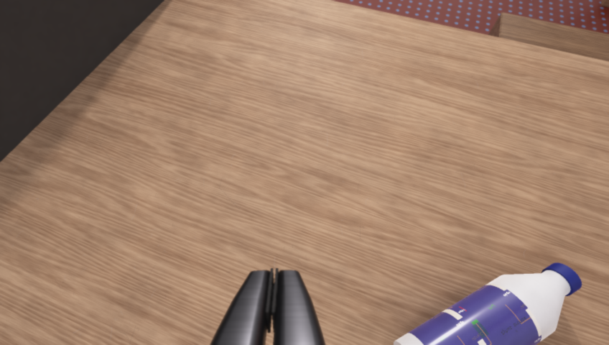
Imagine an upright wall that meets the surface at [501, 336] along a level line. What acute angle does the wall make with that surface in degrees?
81
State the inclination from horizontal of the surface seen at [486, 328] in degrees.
11
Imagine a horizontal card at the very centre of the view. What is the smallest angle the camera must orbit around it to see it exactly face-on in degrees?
29
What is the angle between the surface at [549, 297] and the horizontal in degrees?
25
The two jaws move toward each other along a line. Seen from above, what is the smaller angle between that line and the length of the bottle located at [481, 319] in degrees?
26
